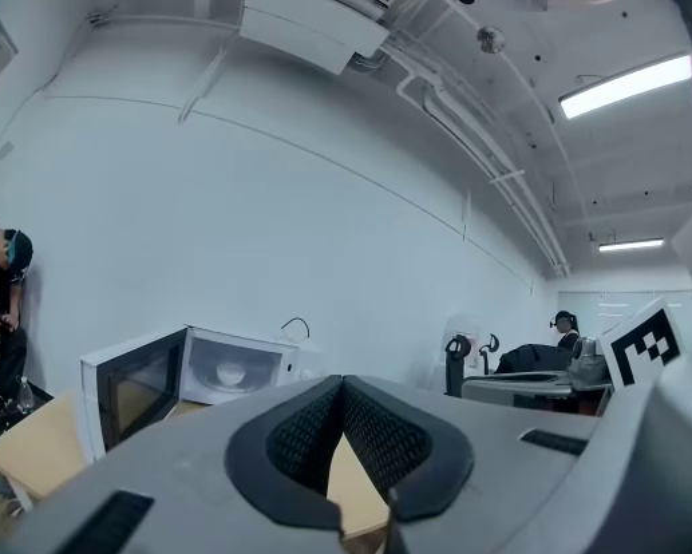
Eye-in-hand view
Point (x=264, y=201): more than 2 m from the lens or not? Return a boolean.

False

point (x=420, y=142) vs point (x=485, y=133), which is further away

point (x=420, y=142)

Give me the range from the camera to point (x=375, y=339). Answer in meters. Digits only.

1.37

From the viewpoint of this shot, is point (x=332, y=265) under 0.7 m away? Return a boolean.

False

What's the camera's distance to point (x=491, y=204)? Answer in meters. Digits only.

2.27

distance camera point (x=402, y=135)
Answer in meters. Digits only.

1.61

